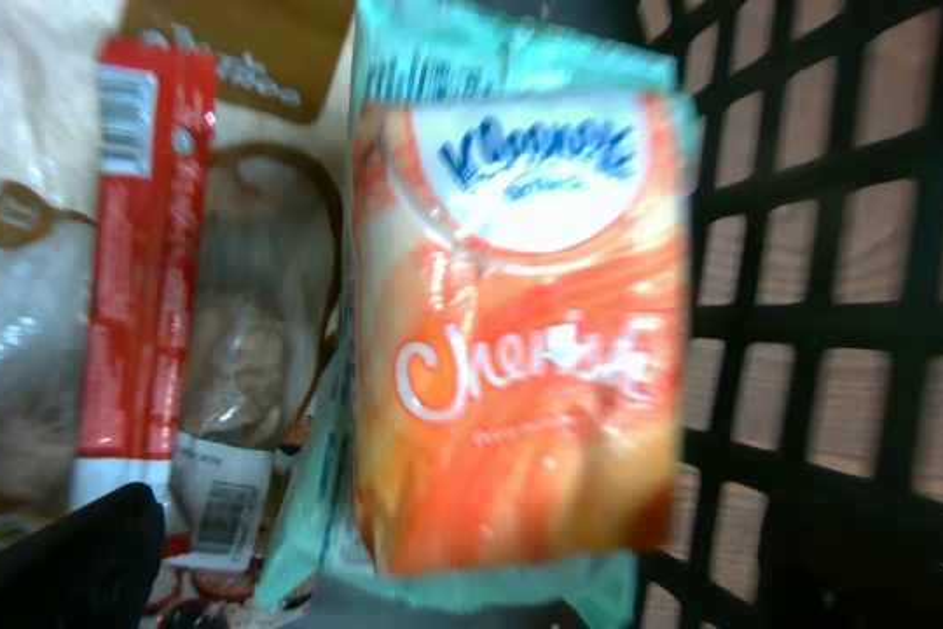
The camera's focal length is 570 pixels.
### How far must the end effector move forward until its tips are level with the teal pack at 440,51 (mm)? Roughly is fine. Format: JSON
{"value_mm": 50}

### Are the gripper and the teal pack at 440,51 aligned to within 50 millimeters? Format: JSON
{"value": false}

